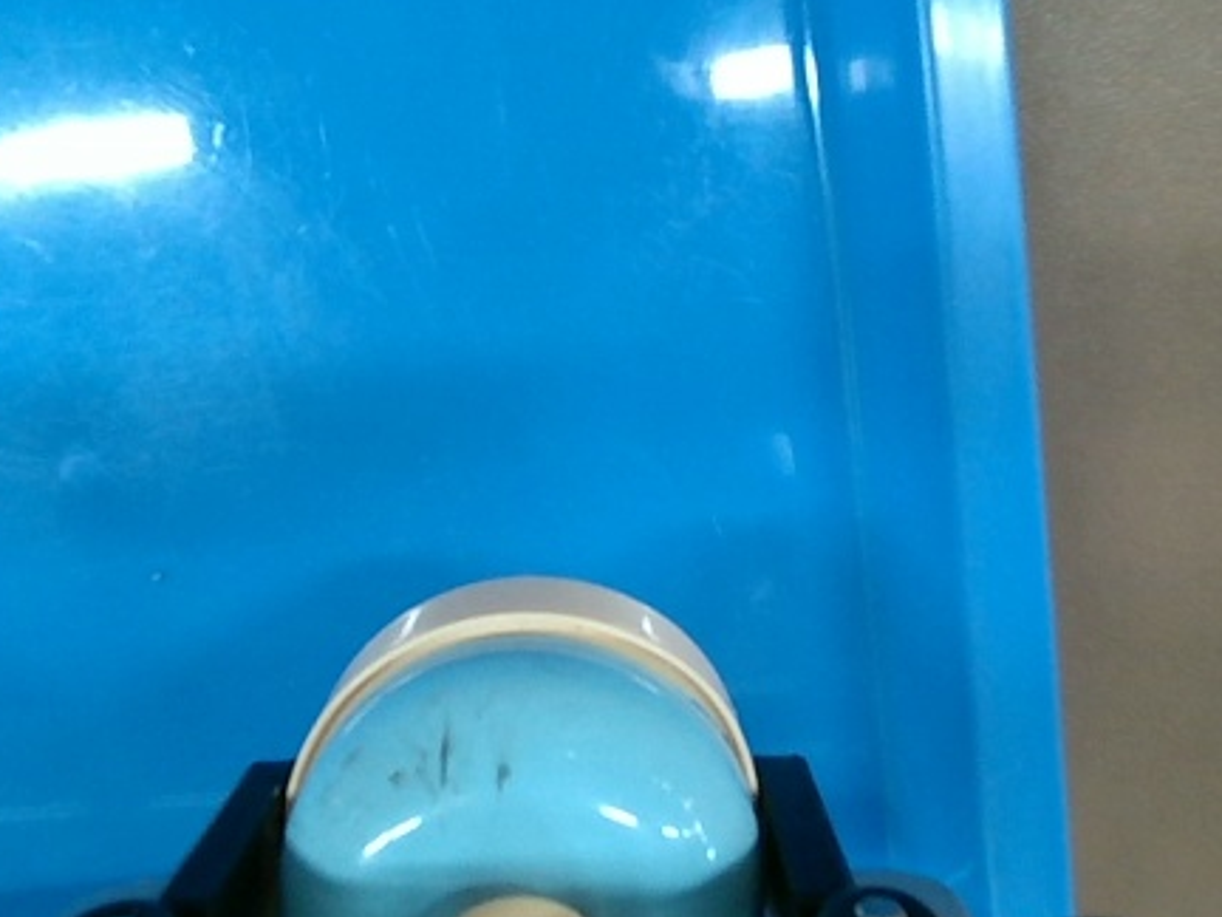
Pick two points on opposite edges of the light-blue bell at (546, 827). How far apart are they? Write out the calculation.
Actual size ≈ 5.4 cm
Endpoints: (287, 827), (759, 827)
Apparent size = 759 − 287 = 472 px
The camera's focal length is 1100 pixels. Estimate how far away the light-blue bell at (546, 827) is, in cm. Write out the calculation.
Depth = focal length × actual size / apparent size = 1100 × 5.4 / 472 = 12.6 cm
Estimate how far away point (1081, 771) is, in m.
0.211
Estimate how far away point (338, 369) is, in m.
0.200
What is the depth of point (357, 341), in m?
0.199
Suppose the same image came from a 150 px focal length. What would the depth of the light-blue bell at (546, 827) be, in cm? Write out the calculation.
Depth = focal length × actual size / apparent size = 150 × 5.4 / 472 = 1.7 cm
